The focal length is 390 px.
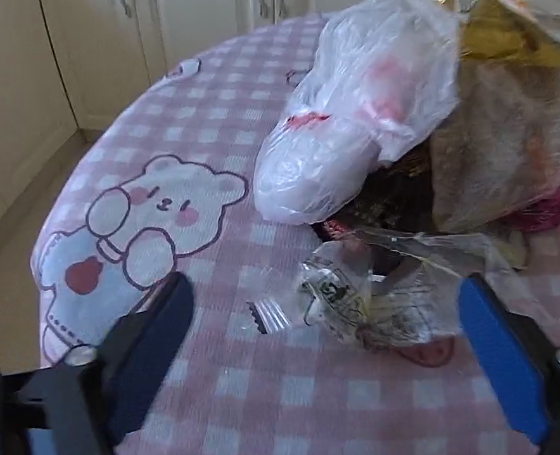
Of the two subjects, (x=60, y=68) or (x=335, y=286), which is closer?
(x=335, y=286)

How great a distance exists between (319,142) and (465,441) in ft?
0.42

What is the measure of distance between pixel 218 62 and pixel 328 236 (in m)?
0.20

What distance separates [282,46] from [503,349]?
306 mm

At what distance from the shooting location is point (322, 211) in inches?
6.21

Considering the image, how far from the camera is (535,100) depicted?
0.12 m

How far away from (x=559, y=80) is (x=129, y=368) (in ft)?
0.59

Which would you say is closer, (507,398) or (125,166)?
(507,398)

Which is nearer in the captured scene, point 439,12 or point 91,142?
point 439,12

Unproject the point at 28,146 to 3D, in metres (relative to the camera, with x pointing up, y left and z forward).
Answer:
(0.234, 0.852, 1.099)

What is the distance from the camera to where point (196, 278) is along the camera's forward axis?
17.0 centimetres

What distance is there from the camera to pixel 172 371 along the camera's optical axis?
142mm

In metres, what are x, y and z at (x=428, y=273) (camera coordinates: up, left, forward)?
(-0.018, -0.054, 0.138)

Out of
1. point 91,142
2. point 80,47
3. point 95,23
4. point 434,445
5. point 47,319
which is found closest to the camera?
point 434,445

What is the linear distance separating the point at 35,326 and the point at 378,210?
1060 millimetres

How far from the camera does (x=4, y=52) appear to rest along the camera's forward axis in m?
0.87

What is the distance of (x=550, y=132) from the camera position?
12.9 centimetres

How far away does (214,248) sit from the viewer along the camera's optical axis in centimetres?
18.0

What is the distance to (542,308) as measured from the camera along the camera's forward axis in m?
0.15

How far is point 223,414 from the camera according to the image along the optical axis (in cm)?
13.1

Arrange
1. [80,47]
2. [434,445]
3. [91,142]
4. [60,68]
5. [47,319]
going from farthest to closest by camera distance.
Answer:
[91,142]
[60,68]
[80,47]
[47,319]
[434,445]

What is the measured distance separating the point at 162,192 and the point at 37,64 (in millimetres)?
1211

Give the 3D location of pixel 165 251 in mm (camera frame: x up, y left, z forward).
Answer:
(-12, 54, 180)
